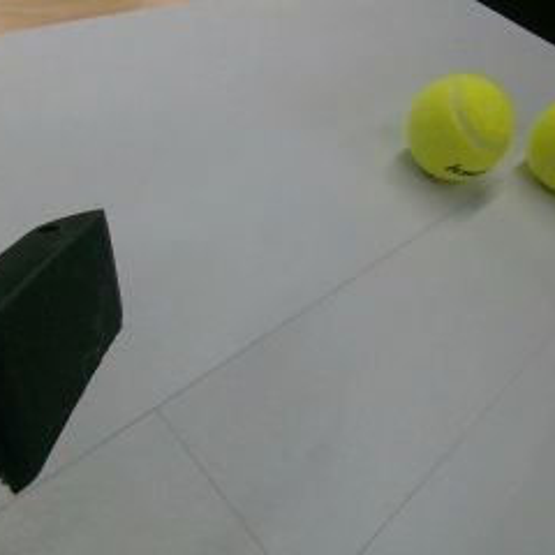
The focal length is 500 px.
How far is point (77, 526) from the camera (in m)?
0.17
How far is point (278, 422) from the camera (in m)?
0.21
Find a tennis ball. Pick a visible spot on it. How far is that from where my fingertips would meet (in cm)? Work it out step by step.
Where the fingertips would meet: at (331, 255), depth ≈ 10.8 cm
Tennis ball: at (461, 114), depth ≈ 29.4 cm
Ahead = object depth − fingertip depth = 29.4 − 10.8 = 18.6 cm
Right of the fingertips ≈ 8.4 cm
Down from the fingertips ≈ -9.1 cm
Distance = √(ahead² + right² + down²) = √(18.6² + 8.4² + (-9.1)²) = 22.3 cm
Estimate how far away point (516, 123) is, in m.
0.41
